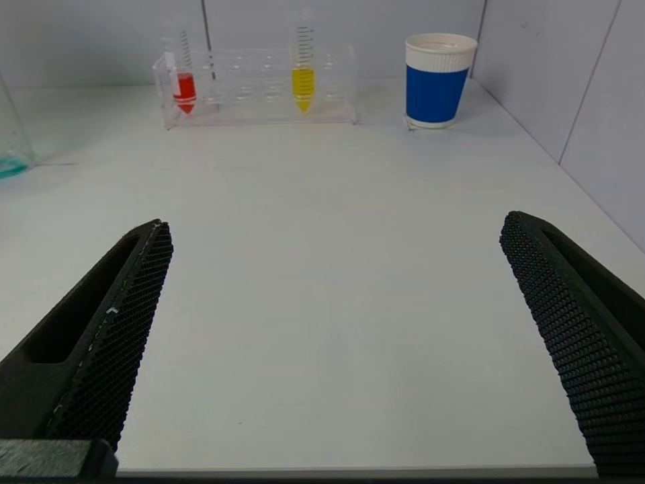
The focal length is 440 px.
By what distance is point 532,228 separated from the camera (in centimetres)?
11.5

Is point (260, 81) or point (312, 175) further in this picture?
point (260, 81)

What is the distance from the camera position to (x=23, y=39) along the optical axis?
2.060 ft

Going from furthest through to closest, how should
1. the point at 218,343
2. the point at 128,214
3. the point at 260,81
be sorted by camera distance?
the point at 260,81 → the point at 128,214 → the point at 218,343

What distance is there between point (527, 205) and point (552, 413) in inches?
8.38

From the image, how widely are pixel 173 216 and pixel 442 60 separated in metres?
0.32

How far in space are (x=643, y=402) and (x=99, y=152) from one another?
0.53 metres

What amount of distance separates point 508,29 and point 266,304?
0.49 meters

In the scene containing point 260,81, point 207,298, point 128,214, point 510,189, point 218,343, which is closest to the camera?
point 218,343

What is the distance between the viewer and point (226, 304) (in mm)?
299

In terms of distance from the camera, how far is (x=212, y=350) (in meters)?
0.27

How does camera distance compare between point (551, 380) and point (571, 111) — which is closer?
point (551, 380)

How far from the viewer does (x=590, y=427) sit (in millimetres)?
87

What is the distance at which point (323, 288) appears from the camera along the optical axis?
0.31 meters

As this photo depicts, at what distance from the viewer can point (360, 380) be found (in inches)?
9.88

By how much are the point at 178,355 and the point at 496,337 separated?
19.8 cm

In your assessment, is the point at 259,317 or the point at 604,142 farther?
the point at 604,142

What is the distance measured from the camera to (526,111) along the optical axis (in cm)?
52.4

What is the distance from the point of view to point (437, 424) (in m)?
0.23

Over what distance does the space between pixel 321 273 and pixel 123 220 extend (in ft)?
0.62

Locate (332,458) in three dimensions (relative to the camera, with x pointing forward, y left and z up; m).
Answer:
(0.215, -0.005, -0.107)

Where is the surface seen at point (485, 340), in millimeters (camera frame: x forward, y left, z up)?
(276, -101, -61)

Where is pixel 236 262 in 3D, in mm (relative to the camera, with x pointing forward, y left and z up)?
(334, 66, -16)
